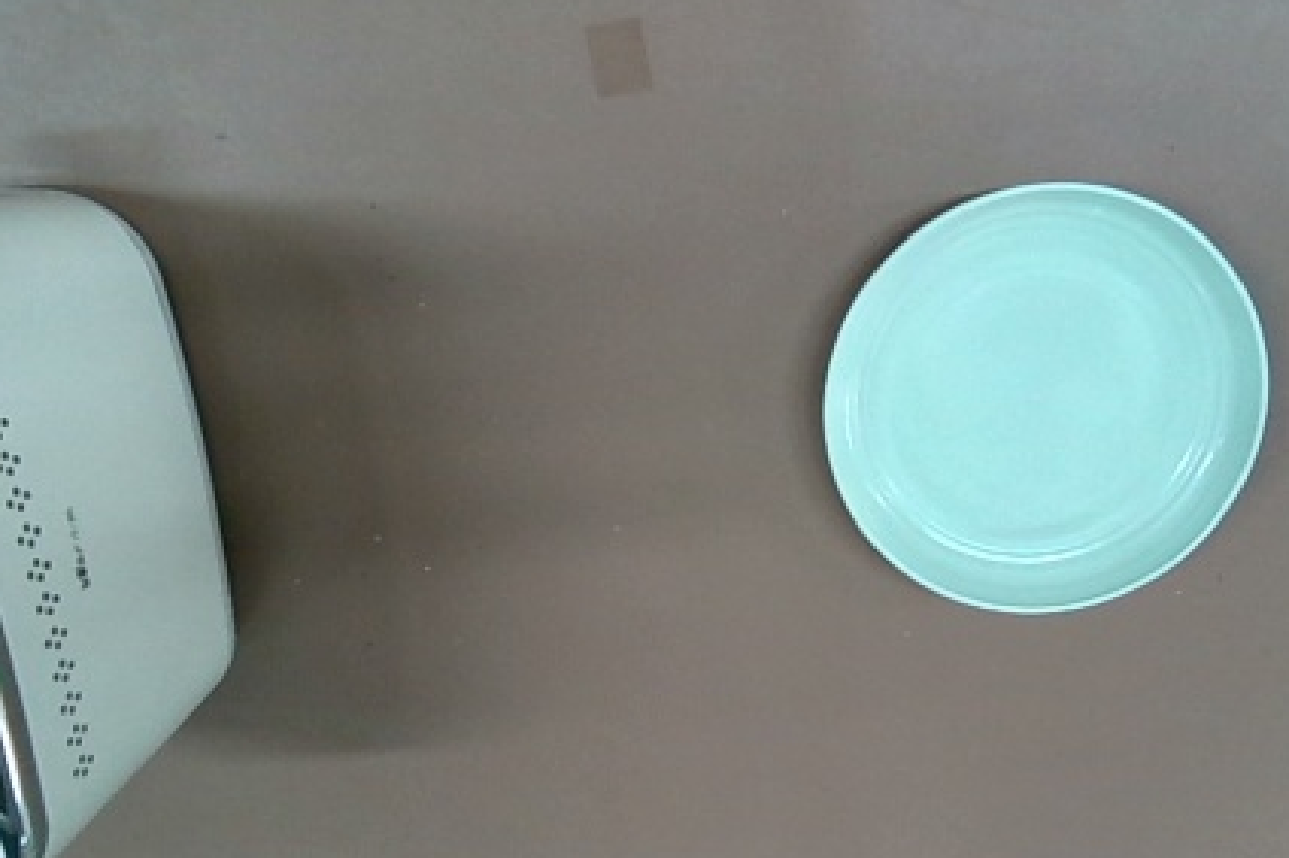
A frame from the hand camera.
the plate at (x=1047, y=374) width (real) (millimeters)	200
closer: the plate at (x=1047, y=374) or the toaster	toaster
